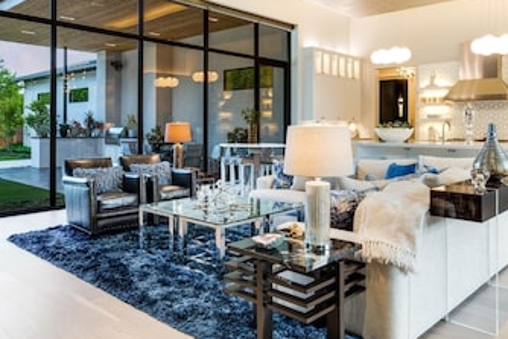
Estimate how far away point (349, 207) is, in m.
2.746
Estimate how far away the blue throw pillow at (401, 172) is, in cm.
496.1
